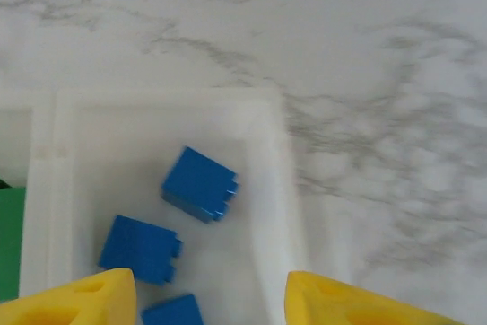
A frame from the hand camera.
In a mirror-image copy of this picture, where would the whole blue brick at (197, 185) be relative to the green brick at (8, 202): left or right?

Left.

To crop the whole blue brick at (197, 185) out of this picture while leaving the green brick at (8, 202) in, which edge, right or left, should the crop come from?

Right.

